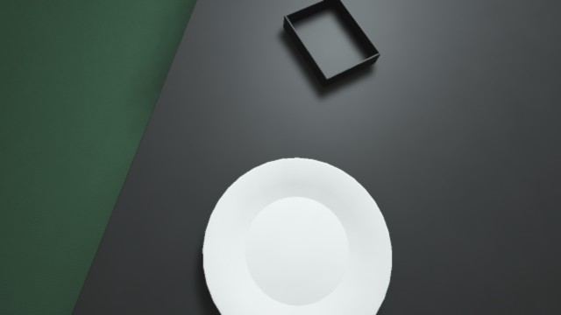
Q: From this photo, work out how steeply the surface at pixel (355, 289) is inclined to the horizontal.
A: 21 deg
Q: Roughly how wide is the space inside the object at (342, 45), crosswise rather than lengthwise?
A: 10.5 centimetres
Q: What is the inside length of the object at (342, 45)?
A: 13.6 centimetres
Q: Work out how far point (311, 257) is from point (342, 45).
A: 37.0 centimetres
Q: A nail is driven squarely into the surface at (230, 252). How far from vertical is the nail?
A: 21 deg
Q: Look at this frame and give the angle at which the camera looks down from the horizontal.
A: 72 deg
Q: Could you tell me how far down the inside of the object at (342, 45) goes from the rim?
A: 2.7 centimetres
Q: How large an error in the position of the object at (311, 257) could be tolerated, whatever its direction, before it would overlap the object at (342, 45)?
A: 13.8 centimetres
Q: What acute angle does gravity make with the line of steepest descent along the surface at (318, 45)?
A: 90 deg
